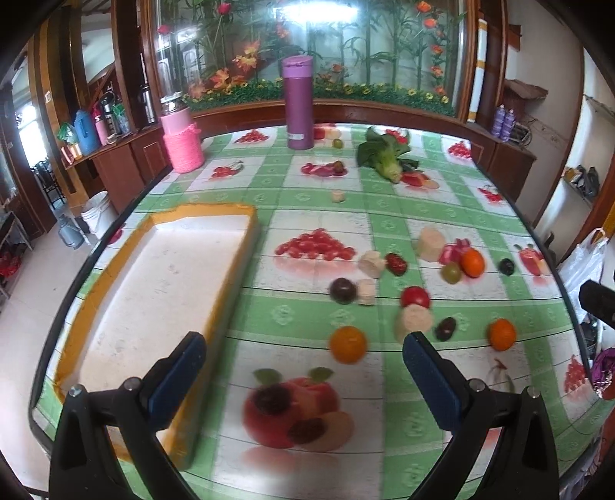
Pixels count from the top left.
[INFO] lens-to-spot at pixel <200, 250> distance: 11.3 inches
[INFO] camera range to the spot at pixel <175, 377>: 2.9 inches
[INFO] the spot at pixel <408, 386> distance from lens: 6.8 inches
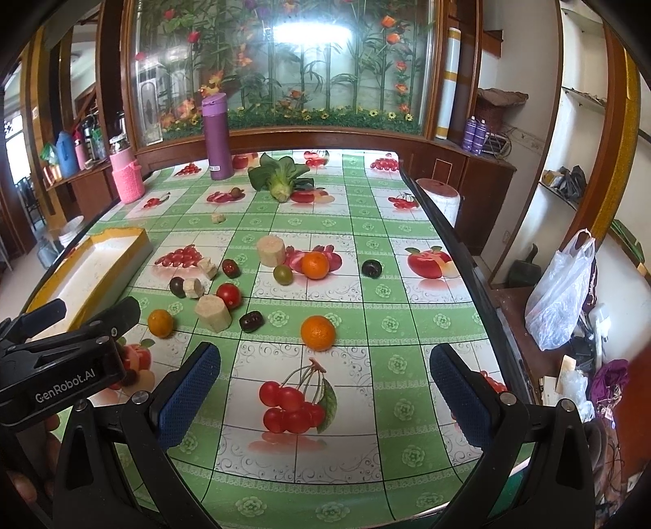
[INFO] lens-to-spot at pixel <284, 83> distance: 41.8 inches
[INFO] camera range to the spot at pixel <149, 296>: 11.0 inches
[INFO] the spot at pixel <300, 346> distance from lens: 9.7 inches
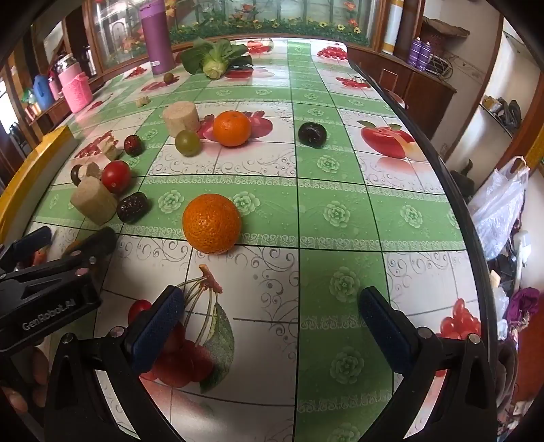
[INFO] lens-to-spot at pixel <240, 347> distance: 3.8 inches
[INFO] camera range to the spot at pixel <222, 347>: 3.8 inches
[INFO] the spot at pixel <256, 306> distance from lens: 4.3 inches
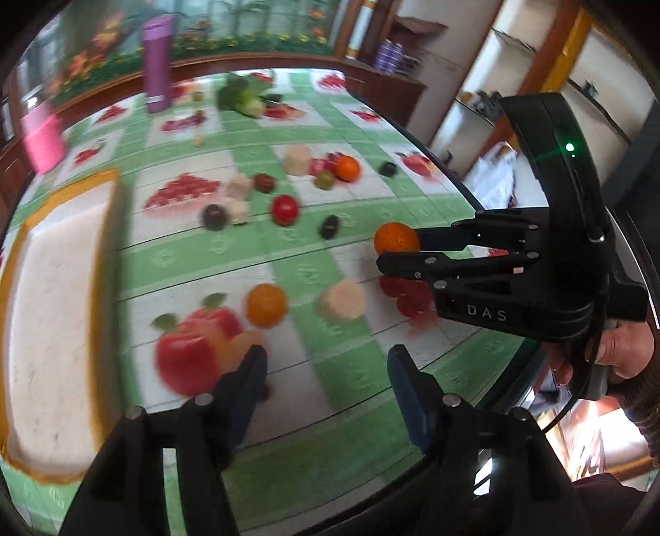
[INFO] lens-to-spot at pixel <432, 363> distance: 7.9 inches
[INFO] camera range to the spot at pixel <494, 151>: 32.7 inches
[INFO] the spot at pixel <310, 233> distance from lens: 9.9 inches
